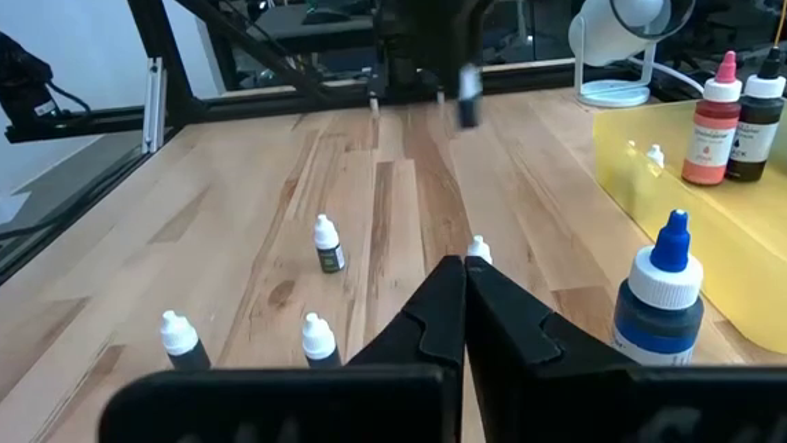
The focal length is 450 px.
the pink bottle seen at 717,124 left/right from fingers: Right 249 mm
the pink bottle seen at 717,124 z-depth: 386 mm
